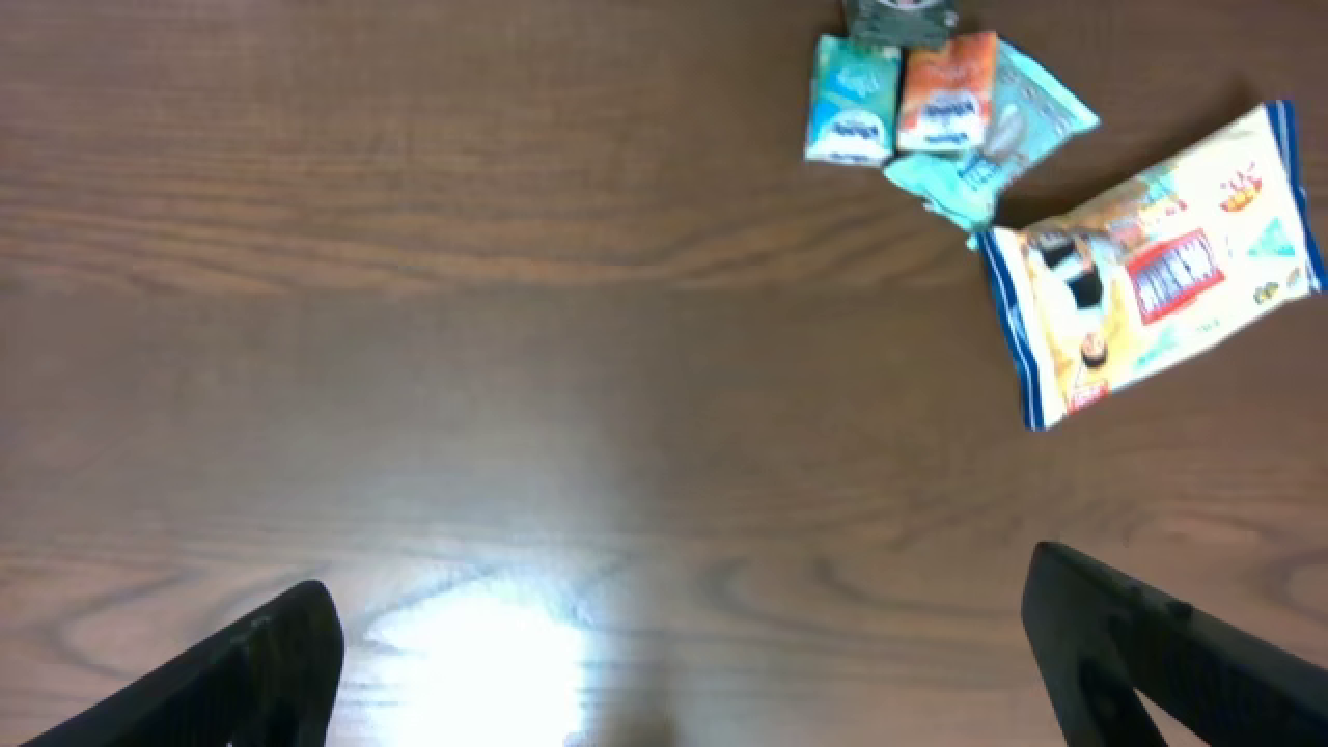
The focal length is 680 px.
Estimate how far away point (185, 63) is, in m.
0.44
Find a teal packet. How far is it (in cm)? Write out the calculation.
Pixel: (1040, 113)
Edges: (933, 210), (1055, 77)
Size in the image = sqrt((1055 - 933)**2 + (210 - 77)**2) = 180 px
Actual size ~ 11.9 cm
Distance from the camera = focal length * actual size / size in the image = 680 * 11.9 / 180 = 45.0 cm
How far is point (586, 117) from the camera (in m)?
0.45
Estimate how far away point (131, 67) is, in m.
0.44
